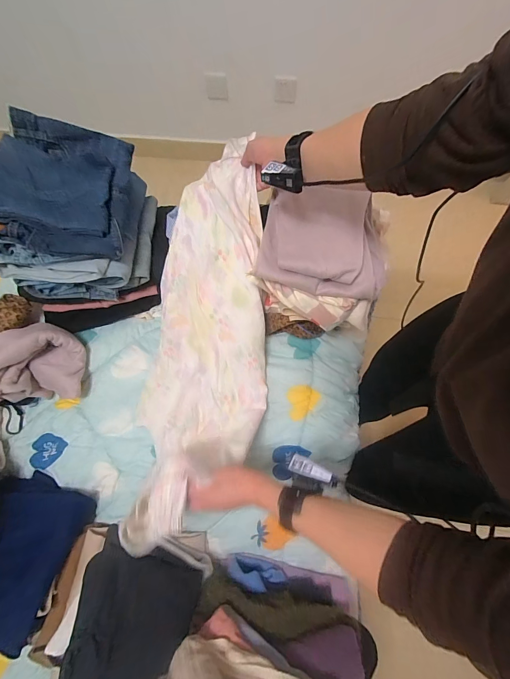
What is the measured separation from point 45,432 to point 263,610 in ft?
1.980

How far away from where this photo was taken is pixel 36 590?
55.3 cm

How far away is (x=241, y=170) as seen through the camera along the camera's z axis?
61.5 centimetres

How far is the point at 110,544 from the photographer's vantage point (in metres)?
0.576

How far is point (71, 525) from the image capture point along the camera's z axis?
63.0cm

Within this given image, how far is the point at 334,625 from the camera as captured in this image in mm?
535

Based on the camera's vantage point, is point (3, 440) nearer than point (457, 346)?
No

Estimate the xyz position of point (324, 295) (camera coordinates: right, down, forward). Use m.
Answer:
(0.131, -0.084, 0.595)

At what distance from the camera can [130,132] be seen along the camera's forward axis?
1.386m

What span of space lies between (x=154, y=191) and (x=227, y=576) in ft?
5.619

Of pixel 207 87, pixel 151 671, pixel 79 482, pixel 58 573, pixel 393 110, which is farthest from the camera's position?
pixel 207 87

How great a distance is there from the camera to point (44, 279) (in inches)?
25.39

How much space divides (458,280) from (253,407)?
3.893 ft

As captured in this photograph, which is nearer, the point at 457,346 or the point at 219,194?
the point at 457,346

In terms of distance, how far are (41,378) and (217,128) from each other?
1.314m

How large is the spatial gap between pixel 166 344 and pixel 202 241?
0.809 feet

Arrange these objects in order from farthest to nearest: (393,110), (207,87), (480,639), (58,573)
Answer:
(207,87), (58,573), (393,110), (480,639)

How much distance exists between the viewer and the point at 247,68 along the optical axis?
114.2 centimetres

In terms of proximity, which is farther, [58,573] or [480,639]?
[58,573]

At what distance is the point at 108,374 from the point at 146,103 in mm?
1172

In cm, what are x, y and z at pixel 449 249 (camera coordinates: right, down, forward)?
(82.9, -38.5, 134.7)

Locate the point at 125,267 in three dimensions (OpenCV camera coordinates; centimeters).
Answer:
(-27.5, -15.0, 64.2)

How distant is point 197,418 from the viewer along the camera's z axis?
2.283ft
